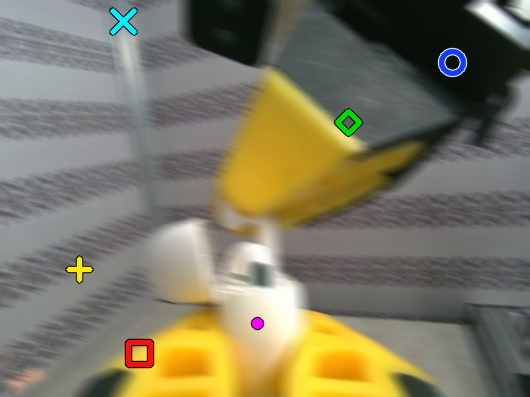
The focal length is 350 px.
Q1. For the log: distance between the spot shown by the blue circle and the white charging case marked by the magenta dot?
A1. 9.9 centimeters

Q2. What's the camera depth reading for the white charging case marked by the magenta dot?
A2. 7.3 centimeters

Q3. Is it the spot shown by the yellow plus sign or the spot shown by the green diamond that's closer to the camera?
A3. the spot shown by the green diamond

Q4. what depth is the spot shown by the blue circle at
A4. 11.0 centimeters

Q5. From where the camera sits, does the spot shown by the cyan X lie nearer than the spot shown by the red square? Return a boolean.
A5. false

